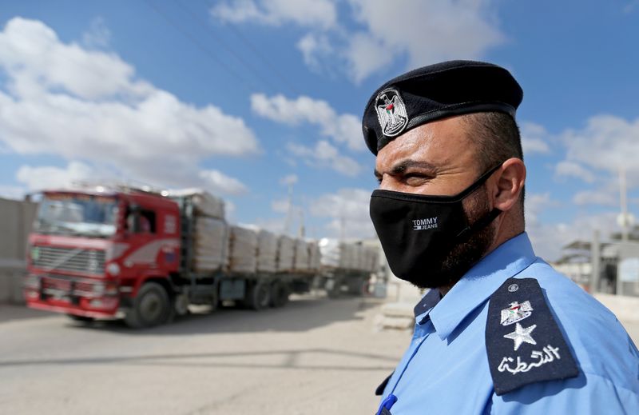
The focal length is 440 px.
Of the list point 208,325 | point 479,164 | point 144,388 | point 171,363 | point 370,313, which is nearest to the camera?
point 479,164

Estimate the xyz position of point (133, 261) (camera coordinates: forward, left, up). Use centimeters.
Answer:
(851, 358, -105)

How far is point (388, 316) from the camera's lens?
32.2 ft

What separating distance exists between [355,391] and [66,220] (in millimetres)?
6465

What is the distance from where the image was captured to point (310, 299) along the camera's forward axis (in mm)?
18906

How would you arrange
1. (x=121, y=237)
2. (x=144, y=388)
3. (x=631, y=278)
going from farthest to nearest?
(x=631, y=278) → (x=121, y=237) → (x=144, y=388)

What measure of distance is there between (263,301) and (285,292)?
144 cm

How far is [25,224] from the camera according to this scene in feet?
38.8

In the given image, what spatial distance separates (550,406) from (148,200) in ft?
30.1

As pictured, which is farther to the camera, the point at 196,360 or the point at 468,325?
the point at 196,360

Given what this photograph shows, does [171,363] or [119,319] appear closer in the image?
[171,363]

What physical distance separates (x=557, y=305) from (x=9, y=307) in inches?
502

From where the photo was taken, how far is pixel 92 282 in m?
8.01

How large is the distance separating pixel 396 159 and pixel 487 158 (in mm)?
260

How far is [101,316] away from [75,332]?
2.28 ft

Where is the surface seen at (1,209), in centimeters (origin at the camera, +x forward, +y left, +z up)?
(1124, 811, -6)

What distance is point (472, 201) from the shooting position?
1.28m

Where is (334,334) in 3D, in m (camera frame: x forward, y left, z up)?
(9.17, -0.31, -2.64)

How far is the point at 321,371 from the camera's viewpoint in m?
5.95

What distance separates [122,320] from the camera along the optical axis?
9891mm

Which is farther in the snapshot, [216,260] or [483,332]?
[216,260]

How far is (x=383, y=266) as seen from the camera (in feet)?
86.9

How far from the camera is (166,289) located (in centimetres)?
988
